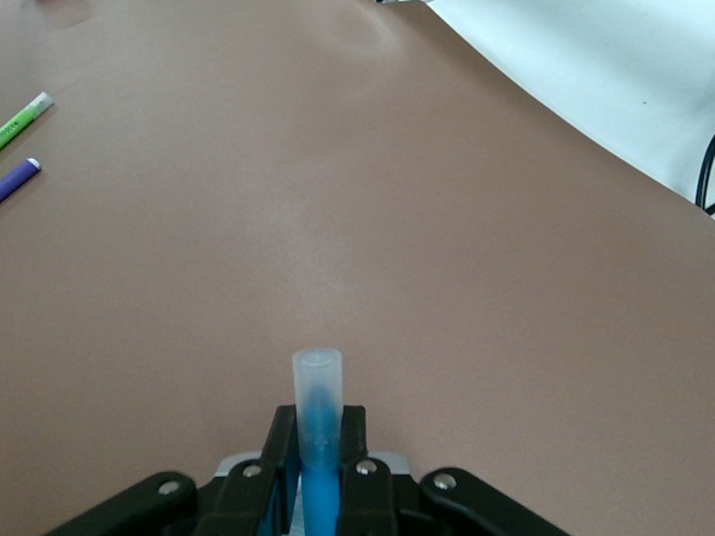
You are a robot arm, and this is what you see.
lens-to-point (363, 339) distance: 33 centimetres
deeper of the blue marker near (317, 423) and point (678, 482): point (678, 482)
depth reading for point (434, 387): 31 centimetres
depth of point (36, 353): 37 centimetres
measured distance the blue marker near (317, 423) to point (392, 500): 5 centimetres
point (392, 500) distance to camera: 10 centimetres
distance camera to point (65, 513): 29 centimetres
